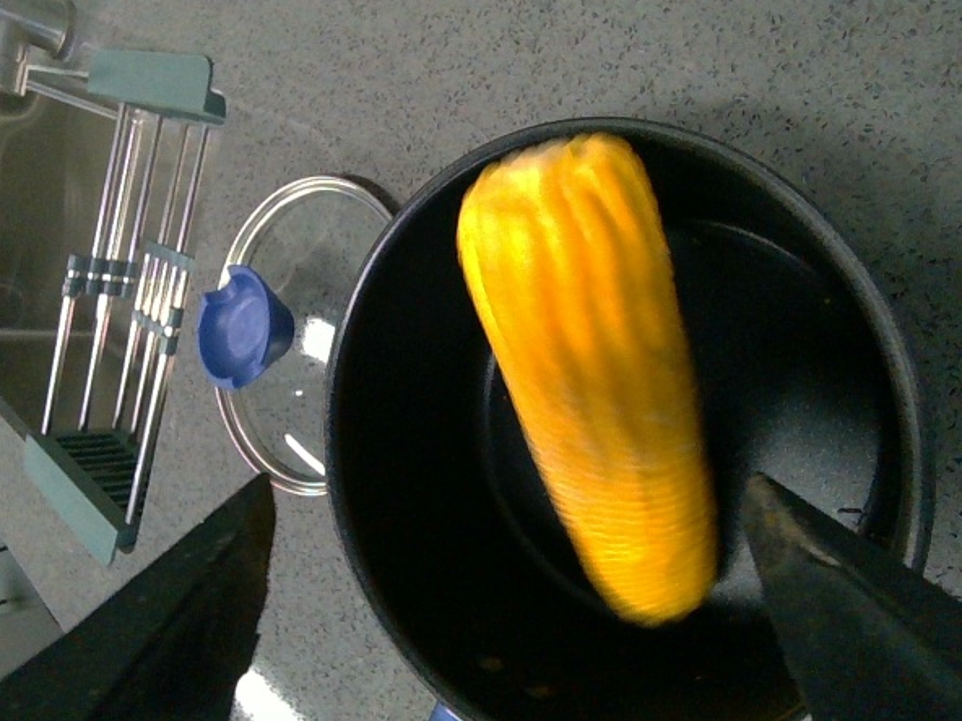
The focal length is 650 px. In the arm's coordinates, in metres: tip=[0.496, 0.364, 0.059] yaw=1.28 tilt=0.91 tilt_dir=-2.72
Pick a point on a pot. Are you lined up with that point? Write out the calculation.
Pot: pixel (459, 548)
Spot straight below the gripper: (700, 463)
Gap right in the picture ~ -0.090 m
Gap up in the picture ~ -0.035 m
Picture right, in the arm's axes = (cos(yaw), sin(yaw)) = (cos(1.28), sin(1.28)) = (0.287, 0.958)
Picture up, in the arm's axes = (-sin(yaw), cos(yaw)) = (-0.958, 0.287)
Move = gap right * picture right + gap up * picture up = -0.090 * (0.287, 0.958) + (-0.035) * (-0.958, 0.287) = (0.008, -0.096) m
New position = tip + move = (0.496, 0.364) + (0.008, -0.096) = (0.504, 0.268) m
Distance to move = sqrt(0.008**2 + (-0.096)**2) = 0.096 m
Lined up (within 0.02 m)? 0.096 >= 0.02, so no
